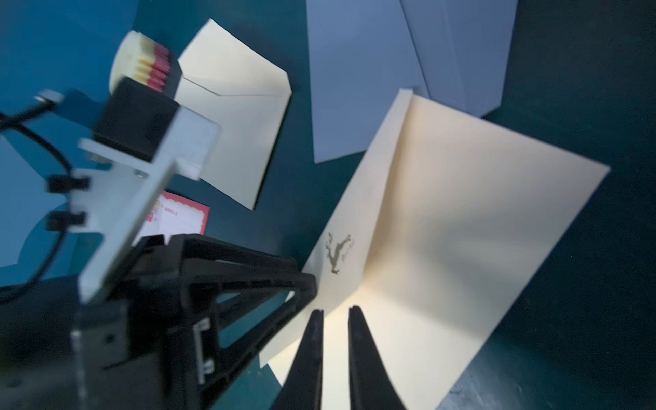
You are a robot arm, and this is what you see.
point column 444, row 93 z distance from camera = 147 mm
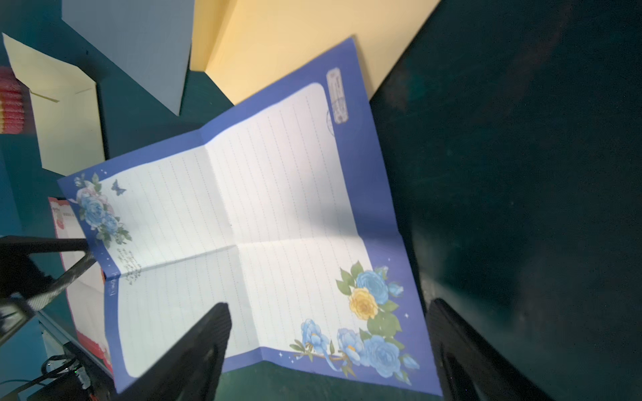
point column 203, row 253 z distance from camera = 189 mm
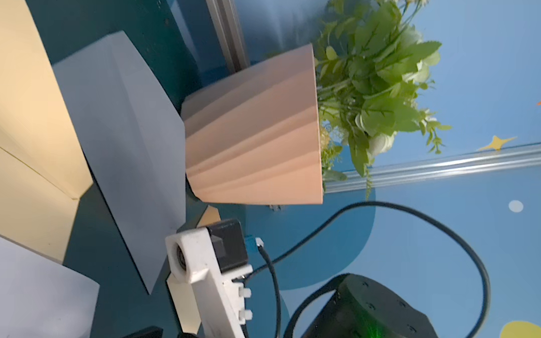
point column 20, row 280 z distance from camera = 166 mm
